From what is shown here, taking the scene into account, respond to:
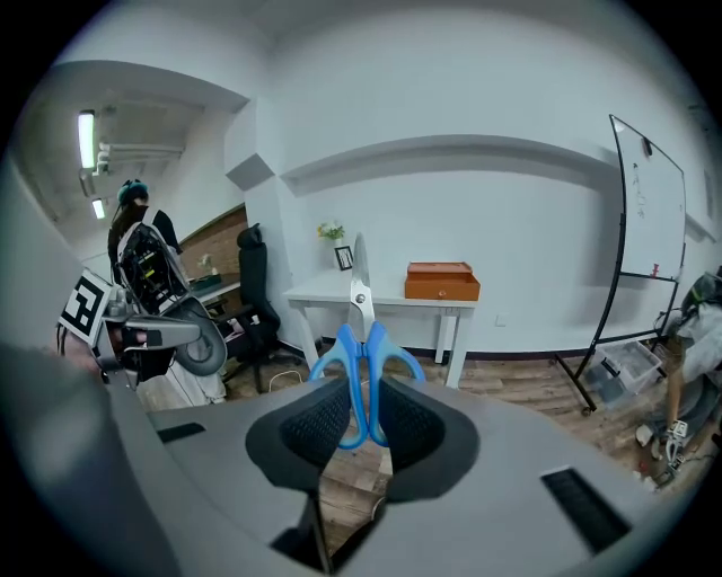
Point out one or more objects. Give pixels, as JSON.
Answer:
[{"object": "blue scissors", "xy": [358, 295]}]

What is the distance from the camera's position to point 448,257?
763 millimetres

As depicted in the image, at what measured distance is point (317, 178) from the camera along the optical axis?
31.21 inches

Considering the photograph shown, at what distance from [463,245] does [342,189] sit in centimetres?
64.9

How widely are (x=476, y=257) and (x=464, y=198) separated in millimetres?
279

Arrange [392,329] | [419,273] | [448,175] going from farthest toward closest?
1. [392,329]
2. [448,175]
3. [419,273]

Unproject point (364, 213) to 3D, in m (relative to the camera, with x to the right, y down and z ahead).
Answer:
(0.002, -0.373, 0.802)

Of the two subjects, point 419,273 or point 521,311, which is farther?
point 521,311

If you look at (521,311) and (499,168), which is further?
(521,311)

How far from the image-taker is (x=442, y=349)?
1.062m

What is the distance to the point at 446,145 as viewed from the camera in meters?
0.569

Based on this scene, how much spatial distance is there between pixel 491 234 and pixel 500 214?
10.3 cm

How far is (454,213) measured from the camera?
68.0 cm

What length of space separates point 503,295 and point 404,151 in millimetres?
861

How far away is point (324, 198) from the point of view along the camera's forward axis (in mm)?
829

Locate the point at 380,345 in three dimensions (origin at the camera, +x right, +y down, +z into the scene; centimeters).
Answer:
(1.1, 3.8, 10.9)

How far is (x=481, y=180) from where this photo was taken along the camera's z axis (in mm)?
585

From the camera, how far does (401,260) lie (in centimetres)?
84.1
